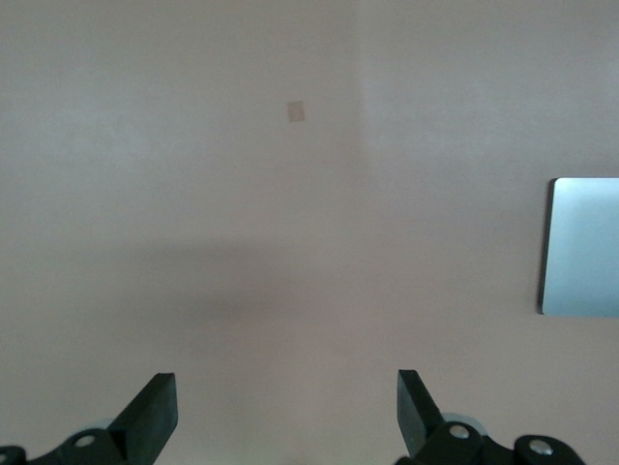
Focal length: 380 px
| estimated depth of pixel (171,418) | 14.4 cm |
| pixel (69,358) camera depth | 66.2 cm |
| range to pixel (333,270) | 59.7 cm |
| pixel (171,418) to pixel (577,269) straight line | 61.8 cm |
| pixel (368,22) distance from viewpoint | 53.4 cm |
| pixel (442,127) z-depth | 54.9 cm |
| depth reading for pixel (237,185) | 58.8 cm |
